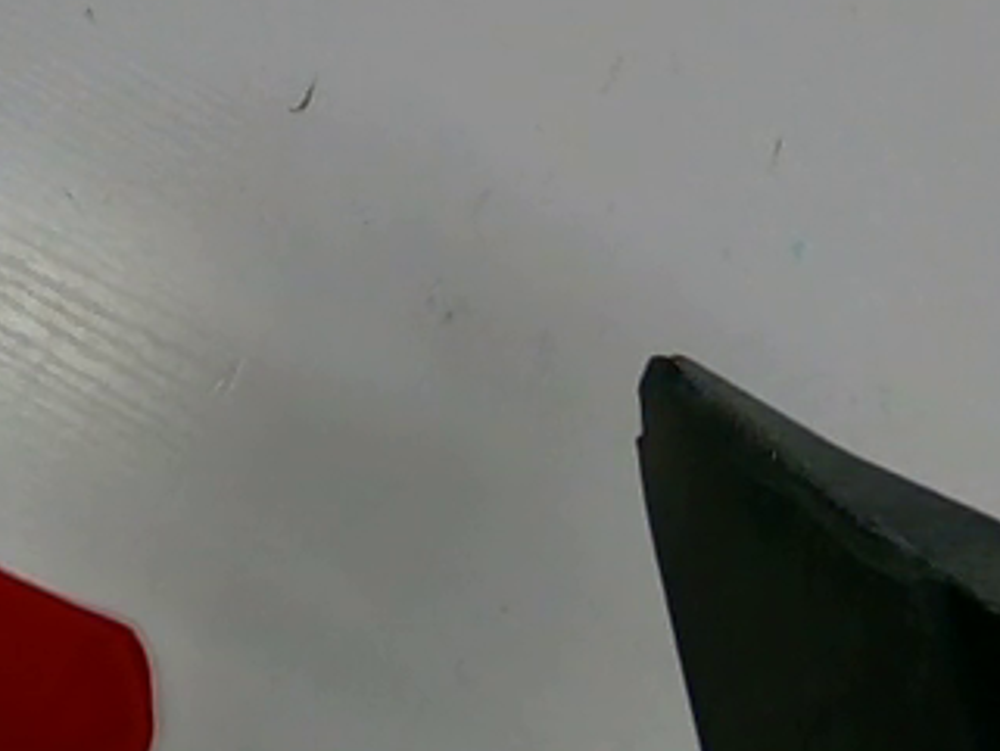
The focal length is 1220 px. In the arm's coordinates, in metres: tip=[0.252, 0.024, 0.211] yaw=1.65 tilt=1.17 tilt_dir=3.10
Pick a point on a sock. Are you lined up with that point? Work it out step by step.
Sock: pixel (10, 715)
Going straight down, the gripper lands at: (108, 483)
Offset right in the picture ≈ -0.022 m
Offset up in the picture ≈ -0.059 m
Picture right, in the arm's axes = (cos(yaw), sin(yaw)) = (cos(1.65), sin(1.65)) = (-0.079, 0.997)
Picture up, in the arm's axes = (-sin(yaw), cos(yaw)) = (-0.997, -0.079)
Move = offset right × picture right + offset up × picture up = -0.022 × (-0.079, 0.997) + (-0.059) × (-0.997, -0.079) = (0.061, -0.017) m
Goal = tip + move = (0.252, 0.024) + (0.061, -0.017) = (0.313, 0.007) m
Length of the move = √(0.061² + (-0.017)²) = 0.063 m
Lined up (within 0.02 m)? 0.063 ≥ 0.02, so no
